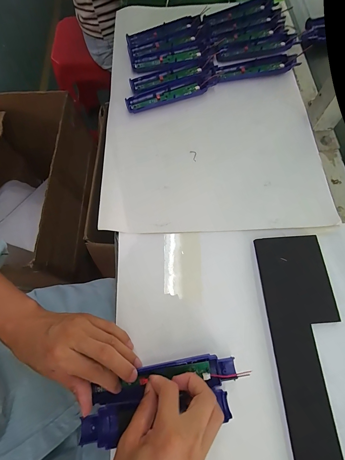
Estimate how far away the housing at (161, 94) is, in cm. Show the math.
Endpoints: (126, 107), (208, 82)
Real span ≈ 16.2 cm
Span in the image = √((208 − 126)² + (107 − 82)²) = 86 px
Focal length ≈ 240 px
Distance from the camera = focal length × real span / span in the image = 240 × 16.2 / 86 = 45.2 cm
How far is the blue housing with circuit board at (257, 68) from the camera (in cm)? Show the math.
Endpoints: (216, 79), (300, 62)
Real span ≈ 17.2 cm
Span in the image = √((300 − 216)² + (79 − 62)²) = 86 px
Distance from the camera = focal length × real span / span in the image = 240 × 17.2 / 86 = 48.0 cm
